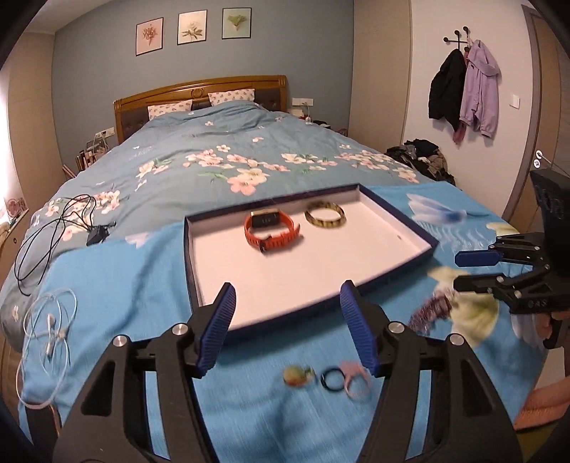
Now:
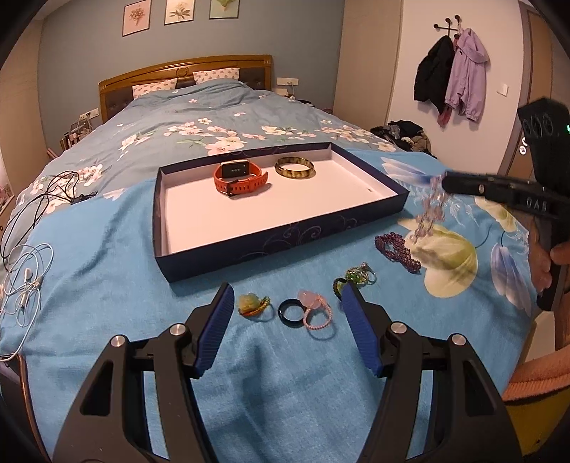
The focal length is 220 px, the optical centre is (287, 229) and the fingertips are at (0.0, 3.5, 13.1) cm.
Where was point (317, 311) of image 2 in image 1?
[357, 377]
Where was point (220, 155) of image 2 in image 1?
[248, 201]
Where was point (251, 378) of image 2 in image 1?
[298, 439]
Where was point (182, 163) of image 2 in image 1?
[209, 212]
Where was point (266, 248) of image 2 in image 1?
[307, 315]
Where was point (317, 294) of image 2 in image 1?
[356, 361]
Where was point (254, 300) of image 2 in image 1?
[299, 371]
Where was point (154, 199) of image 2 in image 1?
[185, 256]
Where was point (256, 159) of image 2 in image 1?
[285, 205]
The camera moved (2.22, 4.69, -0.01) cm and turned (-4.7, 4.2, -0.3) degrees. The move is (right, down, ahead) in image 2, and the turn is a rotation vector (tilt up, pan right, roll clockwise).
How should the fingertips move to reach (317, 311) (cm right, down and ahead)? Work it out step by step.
Match in image 1: (357, 377)
Lens distortion: too large to triangulate
Estimated depth ~ 16.1 cm
Right of the camera ~ 2.4 cm
Down from the camera ~ 6.3 cm
Offset = (right, down, depth) - fingertips = (2.4, 6.3, 16.1) - (0.0, 3.5, 13.1) = (2.4, 2.8, 3.0) cm
Between the fingers? no
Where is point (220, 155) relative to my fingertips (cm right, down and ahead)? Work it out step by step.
Match in image 1: (248, 201)
Lens distortion: too large to triangulate
Estimated depth ~ 30.4 cm
Right of the camera ~ -10.0 cm
Down from the camera ~ -11.1 cm
Offset = (right, down, depth) - fingertips = (-10.0, -11.1, 30.4) - (0.0, 3.5, 13.1) = (-10.0, -14.6, 17.3) cm
Between the fingers? no
